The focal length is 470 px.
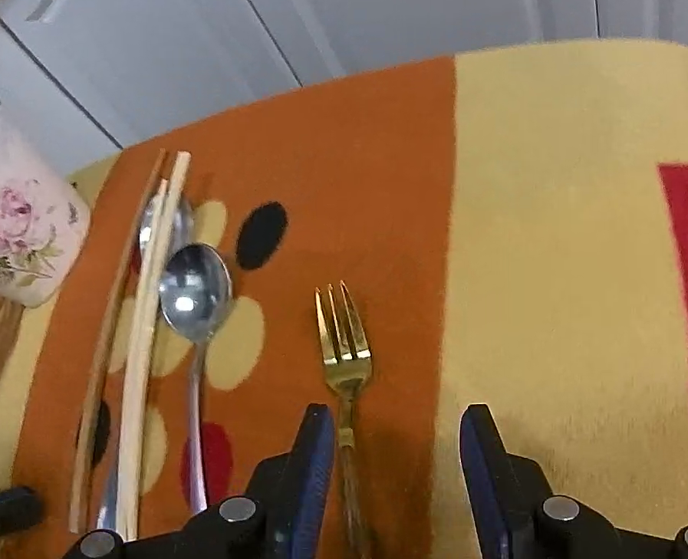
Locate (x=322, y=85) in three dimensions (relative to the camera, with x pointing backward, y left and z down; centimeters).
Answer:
(-25.9, 1.4, -11.3)

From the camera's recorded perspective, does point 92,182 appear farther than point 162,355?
Yes

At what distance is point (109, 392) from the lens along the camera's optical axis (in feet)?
0.696

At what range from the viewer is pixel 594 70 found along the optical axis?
0.185 m

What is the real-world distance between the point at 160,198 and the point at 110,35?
23.73 inches

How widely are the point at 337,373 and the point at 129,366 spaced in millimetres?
102

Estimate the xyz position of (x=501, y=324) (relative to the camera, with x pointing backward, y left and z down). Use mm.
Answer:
(-148, -51, 15)

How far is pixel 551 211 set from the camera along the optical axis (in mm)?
160

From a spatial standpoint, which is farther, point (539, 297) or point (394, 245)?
point (394, 245)

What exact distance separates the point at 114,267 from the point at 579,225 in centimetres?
24.5

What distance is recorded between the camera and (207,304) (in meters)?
0.192

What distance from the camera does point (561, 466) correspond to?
4.65 inches

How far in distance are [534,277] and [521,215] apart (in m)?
0.027

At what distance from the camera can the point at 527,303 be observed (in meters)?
0.147

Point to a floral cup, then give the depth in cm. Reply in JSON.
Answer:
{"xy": [2, 235], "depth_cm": 23.6}

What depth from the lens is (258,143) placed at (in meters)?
0.255

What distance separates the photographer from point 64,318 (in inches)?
10.31

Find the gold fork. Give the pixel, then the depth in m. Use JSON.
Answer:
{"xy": [345, 346], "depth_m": 0.164}

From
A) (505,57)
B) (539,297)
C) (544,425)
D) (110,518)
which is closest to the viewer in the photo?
(544,425)
